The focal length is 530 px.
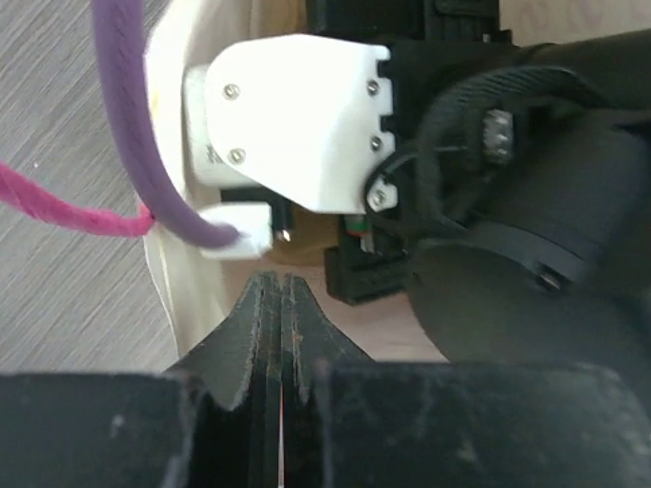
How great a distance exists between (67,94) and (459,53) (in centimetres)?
27.0

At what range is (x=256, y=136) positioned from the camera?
0.161 meters

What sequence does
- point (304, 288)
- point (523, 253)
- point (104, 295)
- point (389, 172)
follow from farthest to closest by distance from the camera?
point (104, 295) → point (389, 172) → point (304, 288) → point (523, 253)

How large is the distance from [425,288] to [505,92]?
0.077 meters

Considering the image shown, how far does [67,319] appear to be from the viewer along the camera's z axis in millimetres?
378

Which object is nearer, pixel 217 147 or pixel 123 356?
pixel 217 147

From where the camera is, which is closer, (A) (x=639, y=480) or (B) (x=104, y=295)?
(A) (x=639, y=480)

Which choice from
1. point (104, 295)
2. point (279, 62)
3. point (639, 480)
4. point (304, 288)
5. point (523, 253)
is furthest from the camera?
point (104, 295)

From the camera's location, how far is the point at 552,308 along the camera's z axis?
0.099 m

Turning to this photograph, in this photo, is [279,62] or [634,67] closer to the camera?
[634,67]

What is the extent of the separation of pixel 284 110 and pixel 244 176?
2.4 cm

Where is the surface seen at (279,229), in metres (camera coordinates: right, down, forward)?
(-0.015, -0.005, 0.172)

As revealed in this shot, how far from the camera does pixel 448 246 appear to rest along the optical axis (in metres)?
0.112

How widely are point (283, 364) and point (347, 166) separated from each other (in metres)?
0.102

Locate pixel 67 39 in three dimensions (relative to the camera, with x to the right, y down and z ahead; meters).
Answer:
(-0.172, -0.137, 0.335)

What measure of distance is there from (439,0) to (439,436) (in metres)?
0.216

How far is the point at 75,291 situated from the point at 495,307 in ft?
1.122

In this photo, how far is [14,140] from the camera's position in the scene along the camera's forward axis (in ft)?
1.123

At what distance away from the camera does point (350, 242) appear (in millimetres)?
214

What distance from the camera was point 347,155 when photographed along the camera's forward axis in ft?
0.571

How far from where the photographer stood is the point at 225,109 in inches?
6.29

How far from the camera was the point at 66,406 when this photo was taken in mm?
32

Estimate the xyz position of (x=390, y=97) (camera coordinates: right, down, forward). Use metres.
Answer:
(0.023, -0.051, 0.184)
